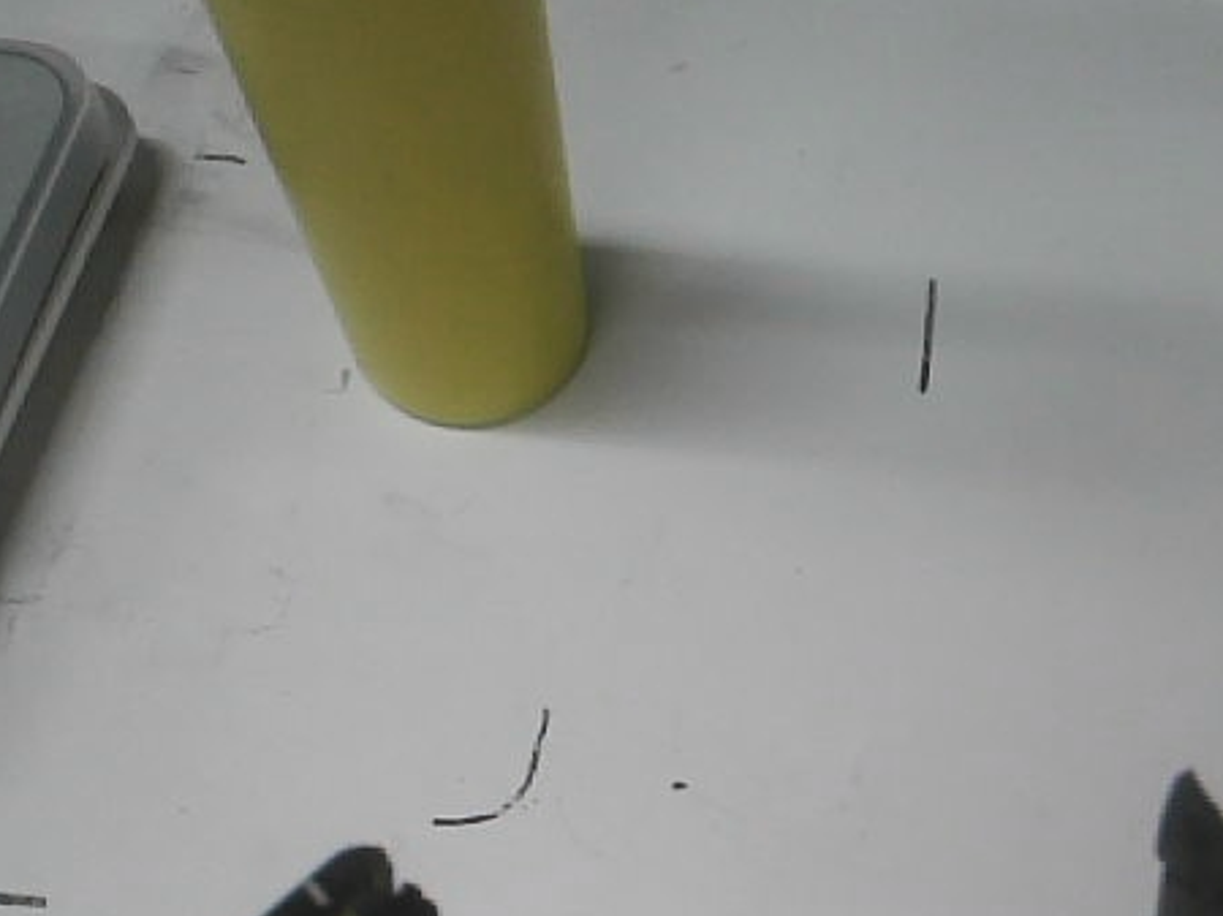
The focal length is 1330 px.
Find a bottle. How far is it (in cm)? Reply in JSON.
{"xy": [392, 69], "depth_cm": 24.2}
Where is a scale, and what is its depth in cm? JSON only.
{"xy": [17, 150], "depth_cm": 33.9}
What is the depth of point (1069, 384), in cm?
36.4
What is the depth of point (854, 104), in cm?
40.6
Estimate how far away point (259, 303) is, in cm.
36.7
